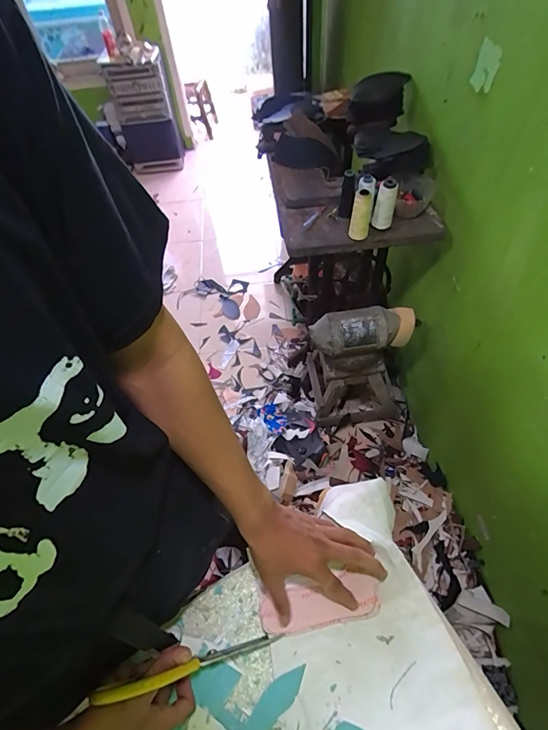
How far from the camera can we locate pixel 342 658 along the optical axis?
0.477 meters

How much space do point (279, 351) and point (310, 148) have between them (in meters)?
0.813

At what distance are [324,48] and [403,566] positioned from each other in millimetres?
2508

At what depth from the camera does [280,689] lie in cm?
46.6

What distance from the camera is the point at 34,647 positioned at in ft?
0.906

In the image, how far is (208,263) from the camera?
2.185 metres

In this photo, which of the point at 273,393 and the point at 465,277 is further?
the point at 273,393

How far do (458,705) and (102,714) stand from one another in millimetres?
373

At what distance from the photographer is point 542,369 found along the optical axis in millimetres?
741

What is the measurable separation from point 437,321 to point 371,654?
0.910 metres

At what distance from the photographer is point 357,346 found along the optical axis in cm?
110.6

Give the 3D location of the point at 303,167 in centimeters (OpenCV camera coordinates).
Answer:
(8.4, -56.2, 111.8)

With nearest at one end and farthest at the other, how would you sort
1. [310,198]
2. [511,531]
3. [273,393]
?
[511,531], [310,198], [273,393]

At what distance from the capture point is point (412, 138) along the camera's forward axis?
1.077 metres

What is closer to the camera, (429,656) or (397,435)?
(429,656)

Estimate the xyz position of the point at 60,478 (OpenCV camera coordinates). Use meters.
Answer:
(-0.143, 0.076, 0.262)

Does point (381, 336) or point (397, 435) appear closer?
point (381, 336)

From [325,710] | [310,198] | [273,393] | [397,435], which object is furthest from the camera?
[273,393]

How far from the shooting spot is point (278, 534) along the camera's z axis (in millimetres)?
465

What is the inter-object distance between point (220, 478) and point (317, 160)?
1.035m

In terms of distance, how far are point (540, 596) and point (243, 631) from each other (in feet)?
2.243

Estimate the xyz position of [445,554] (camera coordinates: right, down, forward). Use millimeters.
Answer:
(476, 528, 1094)

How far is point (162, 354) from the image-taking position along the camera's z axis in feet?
1.169
